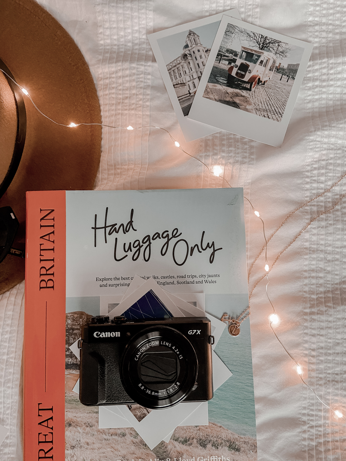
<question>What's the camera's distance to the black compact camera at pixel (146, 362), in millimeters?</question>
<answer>About 332 millimeters</answer>
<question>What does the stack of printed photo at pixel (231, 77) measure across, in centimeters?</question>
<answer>About 13.8 centimeters</answer>
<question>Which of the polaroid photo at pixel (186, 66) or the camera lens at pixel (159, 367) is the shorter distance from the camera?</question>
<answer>The camera lens</answer>
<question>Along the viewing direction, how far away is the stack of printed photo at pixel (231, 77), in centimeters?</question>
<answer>About 39.4 centimeters</answer>
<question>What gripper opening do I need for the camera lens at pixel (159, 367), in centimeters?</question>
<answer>About 6.0 centimeters</answer>
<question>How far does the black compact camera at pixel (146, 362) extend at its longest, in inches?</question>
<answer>About 4.1 inches</answer>
